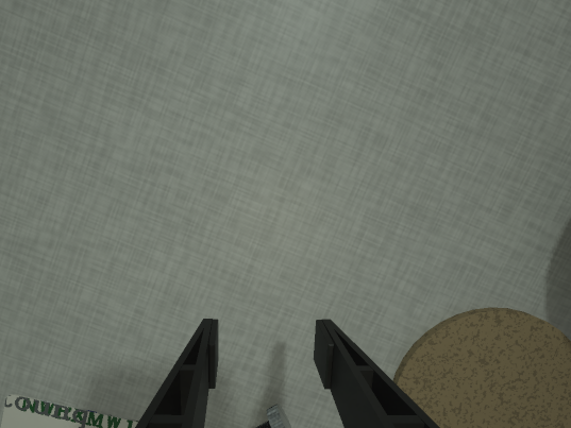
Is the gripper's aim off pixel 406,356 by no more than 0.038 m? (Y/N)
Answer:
N
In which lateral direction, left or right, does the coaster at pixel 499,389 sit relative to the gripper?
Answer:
right
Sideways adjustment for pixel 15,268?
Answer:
0.112 m to the left
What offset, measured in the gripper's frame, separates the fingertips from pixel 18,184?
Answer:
0.107 m to the left, 0.050 m up, 0.044 m forward
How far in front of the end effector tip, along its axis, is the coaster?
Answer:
~0.033 m
